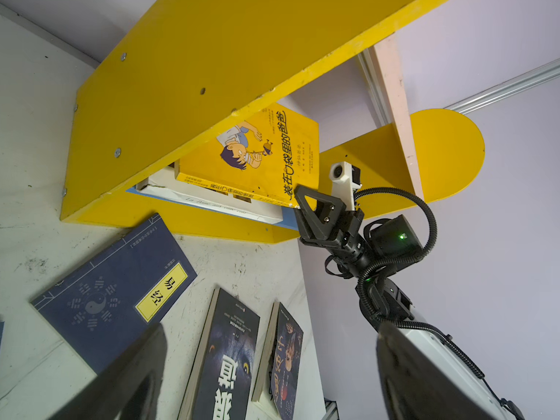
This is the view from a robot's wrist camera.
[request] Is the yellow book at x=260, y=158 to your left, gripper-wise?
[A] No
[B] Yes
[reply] B
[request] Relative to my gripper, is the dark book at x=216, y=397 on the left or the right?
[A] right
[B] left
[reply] B
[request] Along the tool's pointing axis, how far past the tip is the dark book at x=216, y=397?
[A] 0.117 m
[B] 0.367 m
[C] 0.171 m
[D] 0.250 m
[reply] C
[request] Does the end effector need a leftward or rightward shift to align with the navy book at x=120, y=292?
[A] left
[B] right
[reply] A
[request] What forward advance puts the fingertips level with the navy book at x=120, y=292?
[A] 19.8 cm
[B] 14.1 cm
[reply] A
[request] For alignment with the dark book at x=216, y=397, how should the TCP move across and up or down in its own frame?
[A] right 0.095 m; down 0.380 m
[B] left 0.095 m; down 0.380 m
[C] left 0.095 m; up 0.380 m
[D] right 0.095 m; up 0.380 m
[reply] B
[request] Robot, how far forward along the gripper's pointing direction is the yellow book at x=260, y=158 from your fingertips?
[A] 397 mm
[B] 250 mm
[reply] B
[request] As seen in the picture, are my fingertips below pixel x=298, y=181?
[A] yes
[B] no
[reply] A
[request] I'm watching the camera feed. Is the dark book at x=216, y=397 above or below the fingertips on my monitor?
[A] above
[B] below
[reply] B
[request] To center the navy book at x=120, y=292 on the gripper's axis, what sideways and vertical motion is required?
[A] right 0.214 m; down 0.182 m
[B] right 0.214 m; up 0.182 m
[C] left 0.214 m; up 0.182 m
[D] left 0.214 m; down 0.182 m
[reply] D
